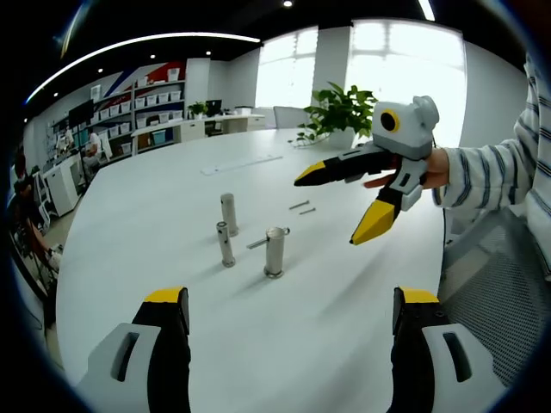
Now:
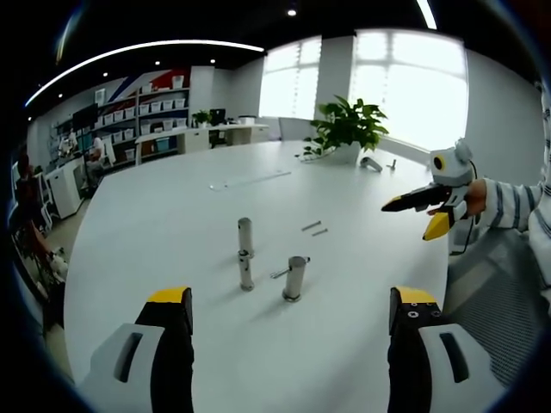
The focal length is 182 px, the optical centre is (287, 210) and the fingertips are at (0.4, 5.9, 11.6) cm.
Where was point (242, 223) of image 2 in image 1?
[224, 198]
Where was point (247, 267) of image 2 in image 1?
[226, 240]
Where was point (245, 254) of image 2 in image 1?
[224, 225]
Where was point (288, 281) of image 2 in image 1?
[268, 255]
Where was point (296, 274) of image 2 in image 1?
[276, 248]
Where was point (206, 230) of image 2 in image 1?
[193, 210]
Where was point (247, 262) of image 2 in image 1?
[226, 235]
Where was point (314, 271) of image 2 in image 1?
[298, 247]
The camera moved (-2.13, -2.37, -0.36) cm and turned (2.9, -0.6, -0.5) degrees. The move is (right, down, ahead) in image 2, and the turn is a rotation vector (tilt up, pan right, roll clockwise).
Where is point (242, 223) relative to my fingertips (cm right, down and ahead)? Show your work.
Match in image 1: (224, 198)
Lens distortion: too large to triangulate
Depth by eye ≈ 24.8 cm
Right of the camera ≈ -6.3 cm
Down from the camera ≈ 1.8 cm
Offset = (right, down, depth) - fingertips = (-6.3, 1.8, 24.8) - (0.4, 5.9, 11.6) = (-6.7, -4.1, 13.2) cm
Between the fingers? no
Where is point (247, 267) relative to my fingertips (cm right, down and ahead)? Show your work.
Match in image 1: (226, 240)
Lens distortion: small
Corrected for the turn = (226, 240) rotated by (-2.9, 0.6, 0.5) degrees = (227, 249)
Parallax in x = 227 - 247 = -20 px
Pixels from centre = 227 - 287 = -60 px
Depth = (focal length × move right - pixels from centre × move ahead) / parallax = (182 × (-2.13) - (-60) × (-0.36)) / (-20) = (-387.66 - 21.6) / (-20) = -409.26 / (-20) = 20.5 cm
Right of the camera ≈ -4.8 cm
Down from the camera ≈ 6.8 cm
Offset = (right, down, depth) - fingertips = (-4.8, 6.8, 20.5) - (0.4, 5.9, 11.6) = (-5.2, 0.9, 8.9) cm
Between the fingers? no
